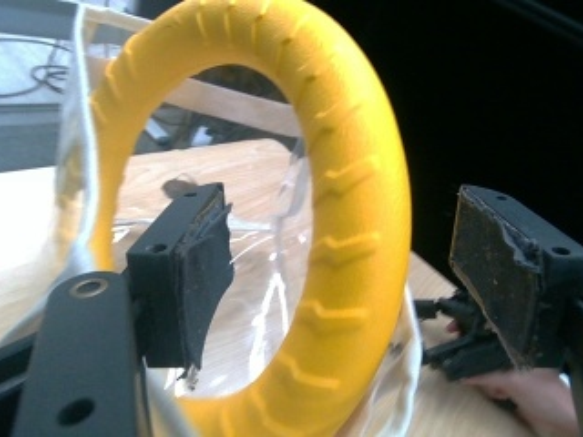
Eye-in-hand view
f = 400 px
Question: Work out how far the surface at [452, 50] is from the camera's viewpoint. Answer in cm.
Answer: Approximately 115.5cm.

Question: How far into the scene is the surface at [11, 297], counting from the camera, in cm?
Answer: Approximately 32.7cm.

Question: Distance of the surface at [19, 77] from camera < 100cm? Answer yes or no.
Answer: No.

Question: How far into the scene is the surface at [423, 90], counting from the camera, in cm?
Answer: Approximately 124.0cm.

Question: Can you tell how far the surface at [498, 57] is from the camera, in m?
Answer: Approximately 1.082m.

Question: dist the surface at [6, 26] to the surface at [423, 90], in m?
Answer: Approximately 1.478m.

